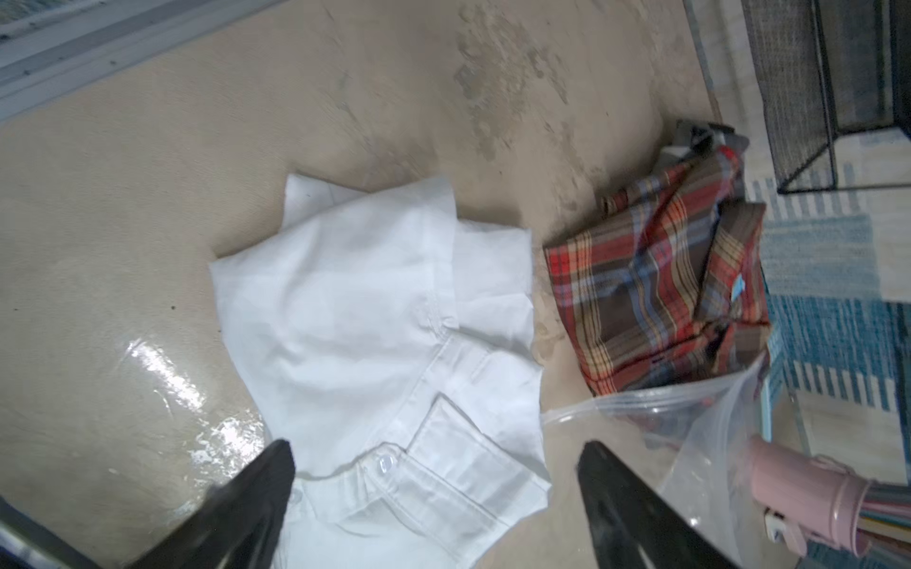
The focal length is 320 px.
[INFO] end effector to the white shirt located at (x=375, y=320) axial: 0.120 m
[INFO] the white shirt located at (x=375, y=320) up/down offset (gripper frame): down: 0.035 m
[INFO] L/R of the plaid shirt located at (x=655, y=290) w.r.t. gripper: right
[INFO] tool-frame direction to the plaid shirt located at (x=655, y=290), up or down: down
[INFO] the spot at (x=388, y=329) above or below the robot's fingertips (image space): above
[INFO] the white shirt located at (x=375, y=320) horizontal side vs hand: left
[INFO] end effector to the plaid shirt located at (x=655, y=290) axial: 0.211 m
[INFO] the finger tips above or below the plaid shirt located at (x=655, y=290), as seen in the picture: below
